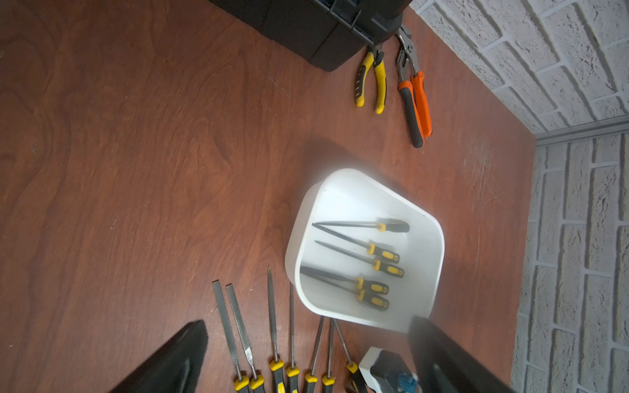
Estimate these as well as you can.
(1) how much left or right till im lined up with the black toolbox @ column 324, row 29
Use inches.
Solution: It's 0.7 inches to the right.
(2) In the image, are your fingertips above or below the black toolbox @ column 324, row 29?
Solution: The fingertips appear below the black toolbox @ column 324, row 29 in the image.
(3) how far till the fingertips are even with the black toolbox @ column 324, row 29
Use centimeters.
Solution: The black toolbox @ column 324, row 29: 23.8 centimeters.
